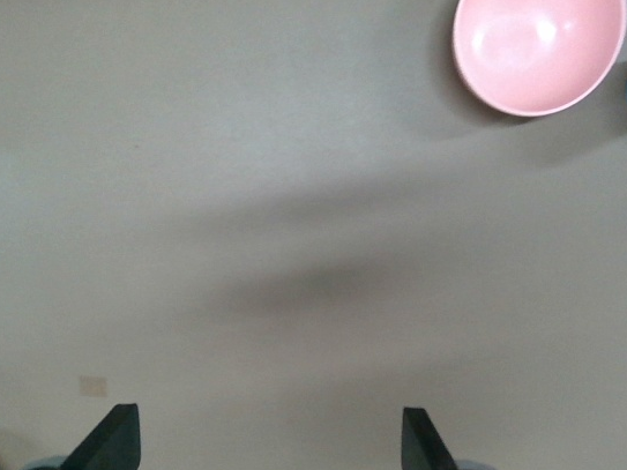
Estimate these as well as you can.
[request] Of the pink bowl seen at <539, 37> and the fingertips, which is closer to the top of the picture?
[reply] The pink bowl seen at <539, 37>.
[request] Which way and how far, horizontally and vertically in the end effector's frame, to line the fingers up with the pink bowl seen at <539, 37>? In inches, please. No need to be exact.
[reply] 9 inches to the right, 9 inches up.
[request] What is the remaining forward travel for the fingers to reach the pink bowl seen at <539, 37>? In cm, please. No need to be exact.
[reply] 25 centimeters.
